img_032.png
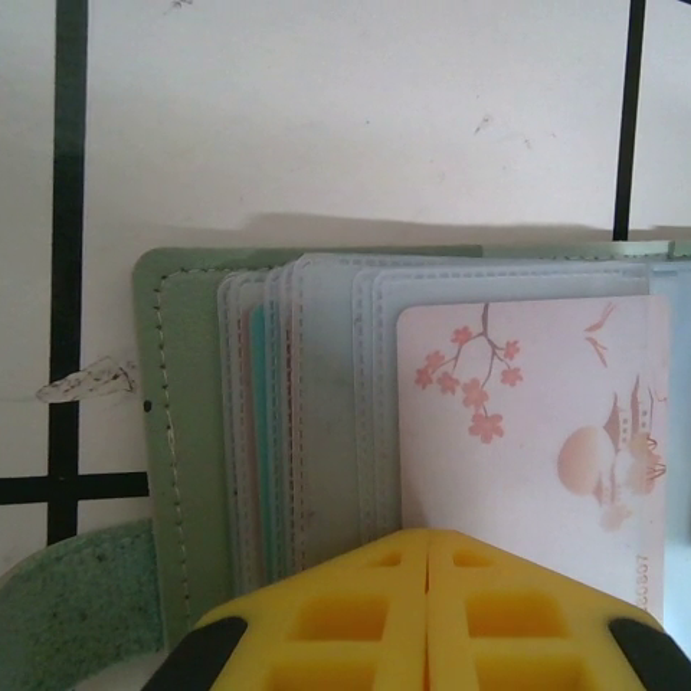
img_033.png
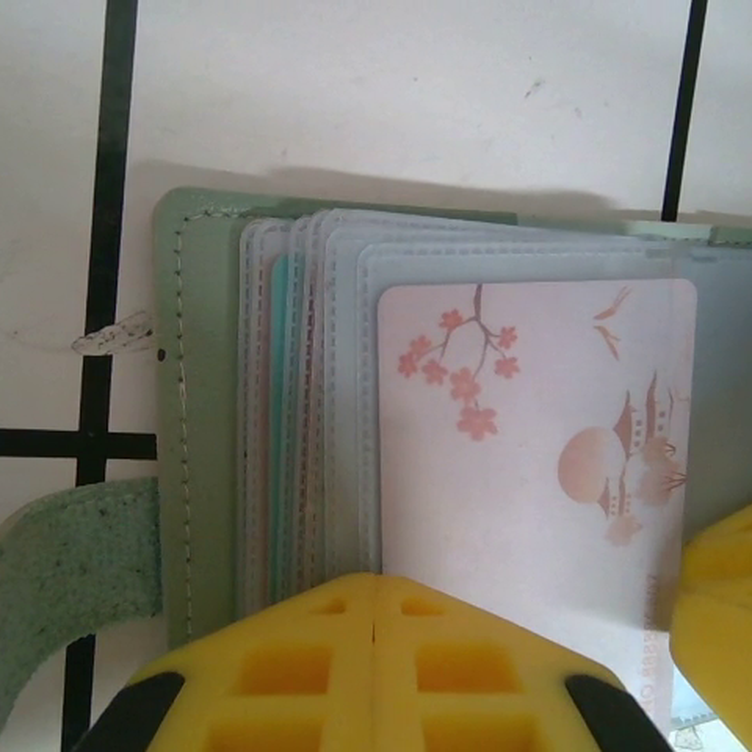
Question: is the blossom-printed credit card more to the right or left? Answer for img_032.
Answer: Right

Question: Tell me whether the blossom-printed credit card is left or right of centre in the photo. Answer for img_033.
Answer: Right

